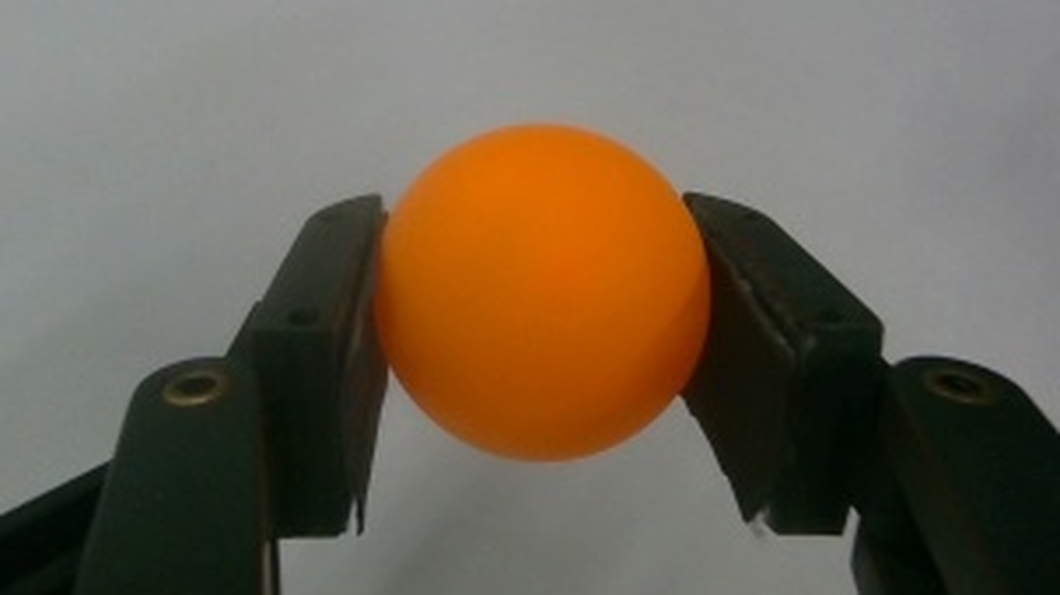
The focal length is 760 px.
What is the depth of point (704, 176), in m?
0.21
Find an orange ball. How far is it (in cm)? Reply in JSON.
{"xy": [543, 285], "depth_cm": 6.7}
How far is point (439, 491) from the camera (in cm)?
15.4
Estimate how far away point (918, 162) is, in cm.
23.3
